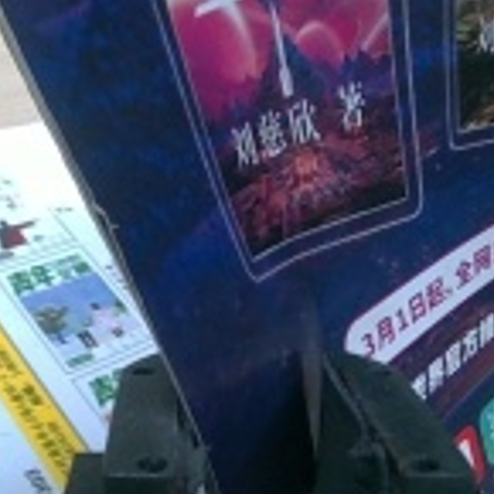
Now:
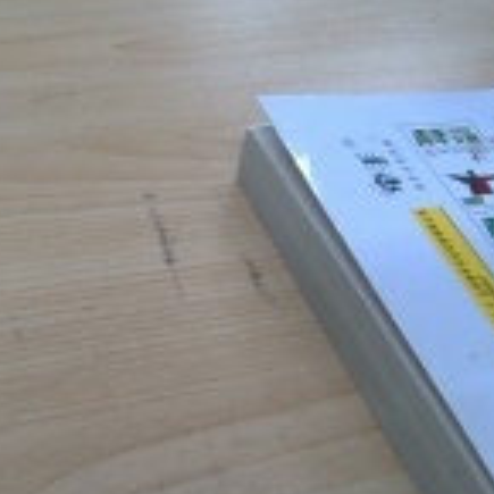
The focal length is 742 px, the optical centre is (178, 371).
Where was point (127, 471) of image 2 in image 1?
out of view
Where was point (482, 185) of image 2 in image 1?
[14, 236]
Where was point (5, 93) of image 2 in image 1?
out of view
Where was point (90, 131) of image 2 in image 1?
out of view
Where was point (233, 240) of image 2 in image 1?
out of view
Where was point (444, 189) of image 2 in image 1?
out of view
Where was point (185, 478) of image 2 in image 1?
out of view
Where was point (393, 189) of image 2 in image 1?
out of view
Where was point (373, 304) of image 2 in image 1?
out of view
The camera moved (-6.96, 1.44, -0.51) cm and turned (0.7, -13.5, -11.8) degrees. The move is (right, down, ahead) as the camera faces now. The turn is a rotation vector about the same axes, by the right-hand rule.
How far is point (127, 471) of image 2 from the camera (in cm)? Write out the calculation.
Match in image 1: out of view, so can't triangulate
Depth ~ 16.0 cm
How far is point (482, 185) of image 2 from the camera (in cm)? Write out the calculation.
Match in image 1: (14, 236)
Lens distortion: small
Without the rotation = (14, 236) rotated by (-0.7, 13.5, 11.8) degrees = (220, 236)
Parallax in x = 220 - 482 = -262 px
Pixels from centre = 220 - 178 = 42 px
Depth = (focal length * move right - pixels from centre * move ahead) / parallax = (742 * (-6.96) - 42 * (-0.51)) / (-262) = (-5164.32 - (-21.42)) / (-262) = -5142.9 / (-262) = 19.6 cm
